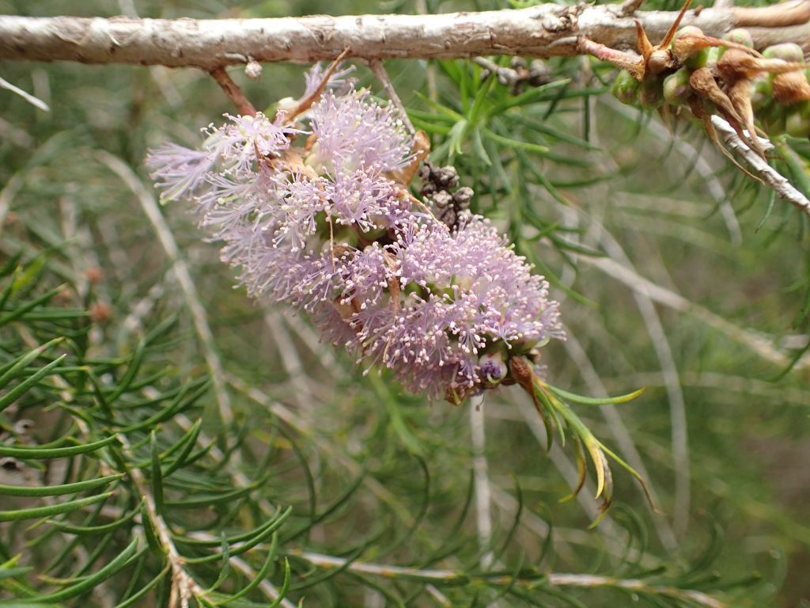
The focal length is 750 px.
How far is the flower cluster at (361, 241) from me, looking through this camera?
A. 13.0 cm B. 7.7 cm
B
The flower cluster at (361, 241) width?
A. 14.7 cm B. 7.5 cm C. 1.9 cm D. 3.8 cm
C
